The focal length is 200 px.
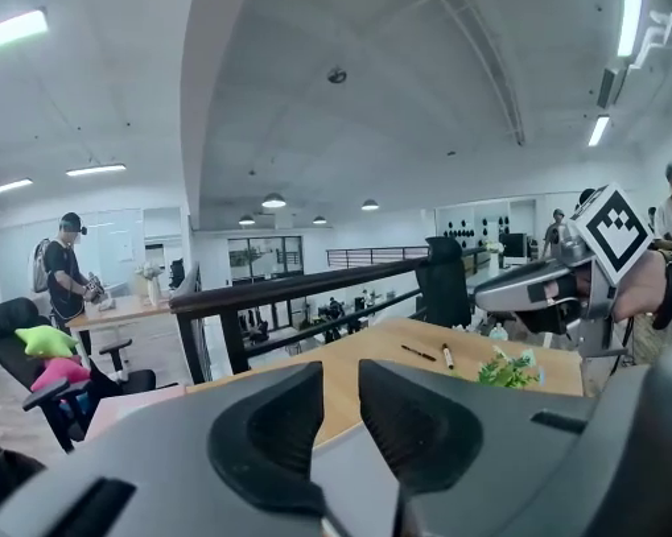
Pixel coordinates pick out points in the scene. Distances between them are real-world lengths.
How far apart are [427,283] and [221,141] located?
14.645 ft

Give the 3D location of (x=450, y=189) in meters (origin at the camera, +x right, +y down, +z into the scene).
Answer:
(3.285, -2.266, 5.039)

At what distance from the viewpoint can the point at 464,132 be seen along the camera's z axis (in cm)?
345.0

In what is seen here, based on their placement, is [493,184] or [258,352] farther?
[493,184]

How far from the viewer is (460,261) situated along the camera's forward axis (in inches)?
50.24

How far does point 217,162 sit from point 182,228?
177.4 centimetres

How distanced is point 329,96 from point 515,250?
404.0 cm

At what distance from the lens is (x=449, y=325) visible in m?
1.149

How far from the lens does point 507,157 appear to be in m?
3.692

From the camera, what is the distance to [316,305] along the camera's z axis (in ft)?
29.449

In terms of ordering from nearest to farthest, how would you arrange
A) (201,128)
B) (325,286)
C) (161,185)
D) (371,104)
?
1. (325,286)
2. (201,128)
3. (371,104)
4. (161,185)

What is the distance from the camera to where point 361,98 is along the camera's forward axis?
264.5cm

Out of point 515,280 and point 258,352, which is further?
point 258,352

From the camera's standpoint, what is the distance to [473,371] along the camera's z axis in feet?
1.567

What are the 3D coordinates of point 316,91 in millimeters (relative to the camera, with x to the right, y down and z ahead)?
(-304, -2698, 2441)

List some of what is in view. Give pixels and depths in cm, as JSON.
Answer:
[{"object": "green sprig", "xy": [511, 370], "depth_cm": 25.4}]

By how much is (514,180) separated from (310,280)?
19.640ft

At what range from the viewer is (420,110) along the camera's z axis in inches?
113.50
